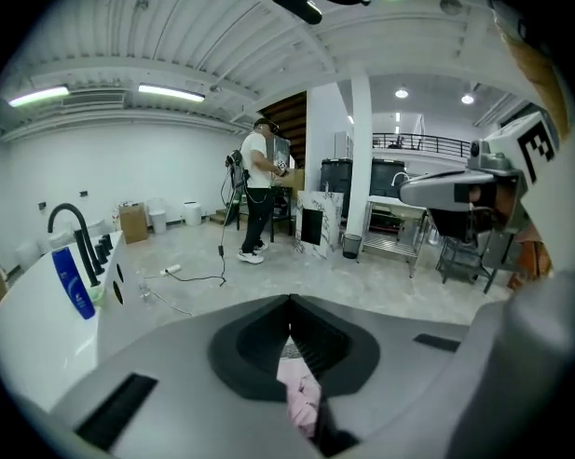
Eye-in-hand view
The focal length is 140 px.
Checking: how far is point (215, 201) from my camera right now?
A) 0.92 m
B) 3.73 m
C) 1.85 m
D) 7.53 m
B
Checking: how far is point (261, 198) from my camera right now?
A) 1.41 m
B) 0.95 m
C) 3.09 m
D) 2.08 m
A
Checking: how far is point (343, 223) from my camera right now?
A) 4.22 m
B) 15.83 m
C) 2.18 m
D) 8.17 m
C
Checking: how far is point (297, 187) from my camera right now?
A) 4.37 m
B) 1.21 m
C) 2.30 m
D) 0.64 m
C
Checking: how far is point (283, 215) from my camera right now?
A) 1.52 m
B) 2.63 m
B
